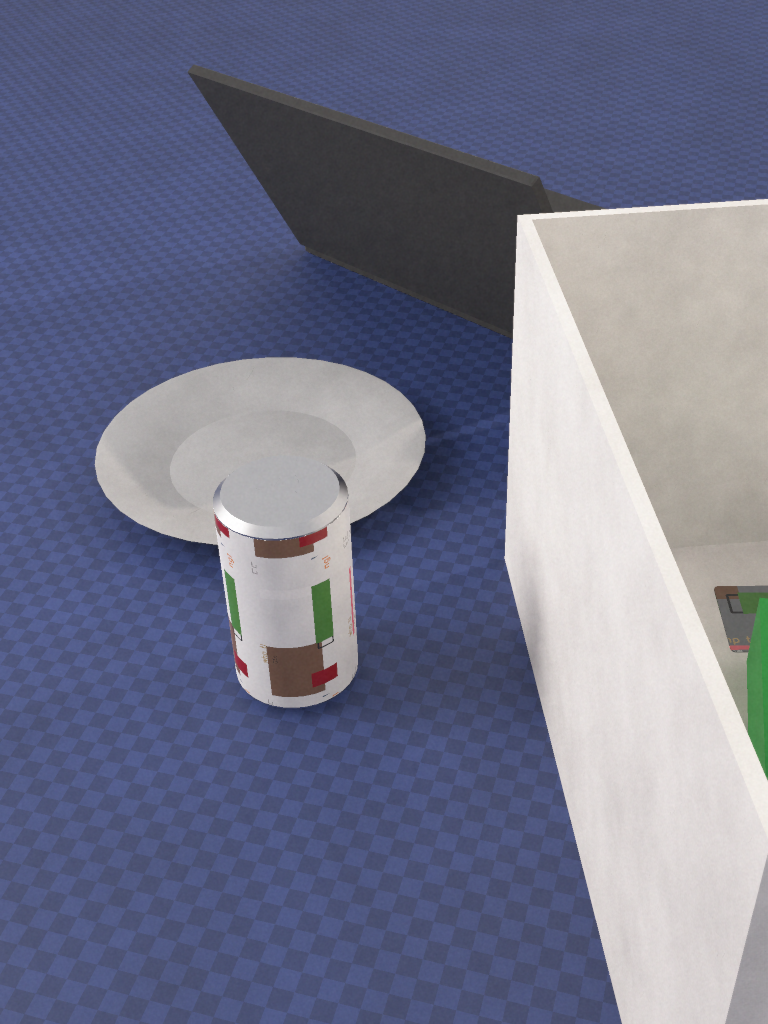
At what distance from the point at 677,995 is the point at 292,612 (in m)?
0.265

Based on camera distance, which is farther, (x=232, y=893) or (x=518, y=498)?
(x=518, y=498)

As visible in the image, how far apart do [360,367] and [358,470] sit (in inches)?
5.45

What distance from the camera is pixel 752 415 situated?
698mm

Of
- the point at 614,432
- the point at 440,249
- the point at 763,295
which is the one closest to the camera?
the point at 614,432

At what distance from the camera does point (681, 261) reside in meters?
0.636

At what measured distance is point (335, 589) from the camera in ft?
2.037

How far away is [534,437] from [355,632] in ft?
0.462

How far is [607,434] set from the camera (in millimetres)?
466

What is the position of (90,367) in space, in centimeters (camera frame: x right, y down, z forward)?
(-22.1, -10.9, 94.5)

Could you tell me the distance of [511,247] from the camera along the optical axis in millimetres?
830

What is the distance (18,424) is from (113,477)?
126 mm

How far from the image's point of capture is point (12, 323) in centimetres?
100.3

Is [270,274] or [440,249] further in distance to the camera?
[270,274]

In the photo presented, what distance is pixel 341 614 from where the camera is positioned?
0.635 m

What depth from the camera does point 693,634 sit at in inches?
14.98

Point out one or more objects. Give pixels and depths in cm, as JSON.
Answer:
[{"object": "plate", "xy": [250, 421], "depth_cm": 87.3}]

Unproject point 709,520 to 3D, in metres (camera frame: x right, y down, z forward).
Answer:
(0.192, 0.005, 0.742)
